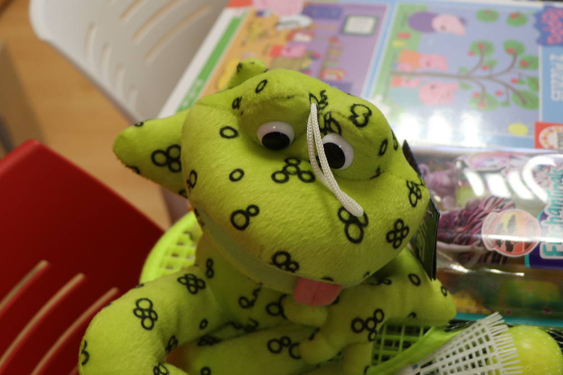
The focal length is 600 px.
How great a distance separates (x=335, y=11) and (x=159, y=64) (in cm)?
34

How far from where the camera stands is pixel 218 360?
1.37 ft

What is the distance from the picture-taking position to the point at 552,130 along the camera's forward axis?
65cm

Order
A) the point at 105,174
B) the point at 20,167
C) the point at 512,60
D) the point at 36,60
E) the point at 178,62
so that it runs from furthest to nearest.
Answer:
the point at 36,60 > the point at 105,174 > the point at 178,62 > the point at 512,60 > the point at 20,167

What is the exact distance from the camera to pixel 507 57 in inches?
29.7

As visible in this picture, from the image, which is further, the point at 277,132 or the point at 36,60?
the point at 36,60

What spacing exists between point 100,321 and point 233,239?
0.11 m

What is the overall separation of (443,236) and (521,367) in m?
0.11

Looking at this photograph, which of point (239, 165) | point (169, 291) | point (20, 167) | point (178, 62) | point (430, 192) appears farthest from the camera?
point (178, 62)

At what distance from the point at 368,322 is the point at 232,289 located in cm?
10

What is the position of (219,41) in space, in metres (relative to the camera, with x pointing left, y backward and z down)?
(0.09, -0.84, -0.20)

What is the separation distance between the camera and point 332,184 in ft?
1.02

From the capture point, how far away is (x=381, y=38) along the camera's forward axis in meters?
0.81

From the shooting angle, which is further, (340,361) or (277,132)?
(340,361)

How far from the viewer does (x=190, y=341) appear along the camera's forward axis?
0.43 m

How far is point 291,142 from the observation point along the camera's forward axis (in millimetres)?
332

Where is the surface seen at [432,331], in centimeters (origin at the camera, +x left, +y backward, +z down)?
(-12, -47, 11)

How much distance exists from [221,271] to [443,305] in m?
0.16

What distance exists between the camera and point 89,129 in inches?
68.8

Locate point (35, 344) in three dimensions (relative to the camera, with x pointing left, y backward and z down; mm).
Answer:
(264, -659, 168)

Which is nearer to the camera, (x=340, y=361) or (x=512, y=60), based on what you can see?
(x=340, y=361)

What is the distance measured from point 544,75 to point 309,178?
52cm

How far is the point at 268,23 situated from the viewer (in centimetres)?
86
